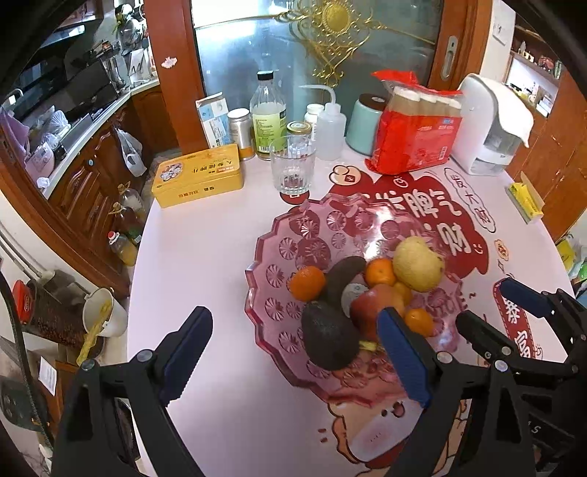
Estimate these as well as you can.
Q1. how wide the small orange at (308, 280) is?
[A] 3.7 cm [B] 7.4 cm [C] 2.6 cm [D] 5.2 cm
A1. A

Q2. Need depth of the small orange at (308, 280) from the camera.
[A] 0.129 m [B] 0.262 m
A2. B

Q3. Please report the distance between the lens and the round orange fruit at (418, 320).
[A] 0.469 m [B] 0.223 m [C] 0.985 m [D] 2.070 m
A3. B

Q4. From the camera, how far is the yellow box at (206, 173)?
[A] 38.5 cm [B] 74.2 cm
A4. A

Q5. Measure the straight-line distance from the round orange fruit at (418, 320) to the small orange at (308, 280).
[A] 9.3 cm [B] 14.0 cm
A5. B

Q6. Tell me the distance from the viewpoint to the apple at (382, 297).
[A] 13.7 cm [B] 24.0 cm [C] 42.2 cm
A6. B

